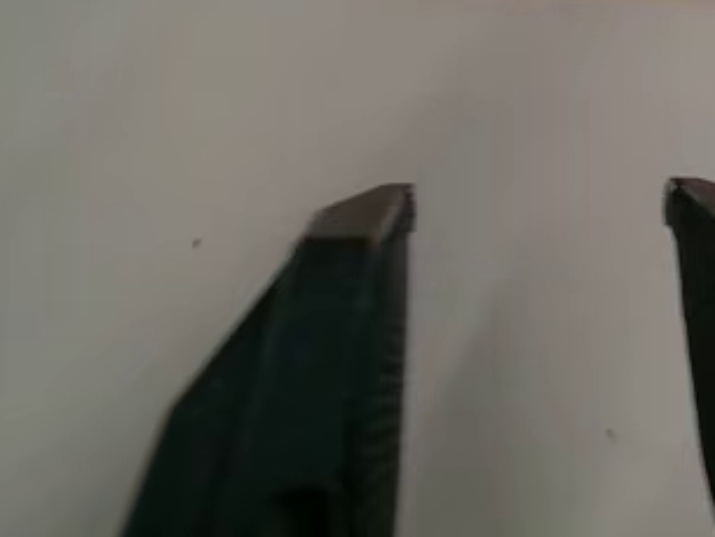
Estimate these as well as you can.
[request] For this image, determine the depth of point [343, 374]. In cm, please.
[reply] Its depth is about 6.5 cm.
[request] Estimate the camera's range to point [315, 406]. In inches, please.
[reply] About 2.5 in from the camera.
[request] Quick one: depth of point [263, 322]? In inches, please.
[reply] Somewhere near 2.8 in.
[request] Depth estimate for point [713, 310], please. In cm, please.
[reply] Roughly 8.1 cm from the viewpoint.
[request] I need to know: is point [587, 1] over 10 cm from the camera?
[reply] Yes
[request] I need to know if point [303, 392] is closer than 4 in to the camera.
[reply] Yes
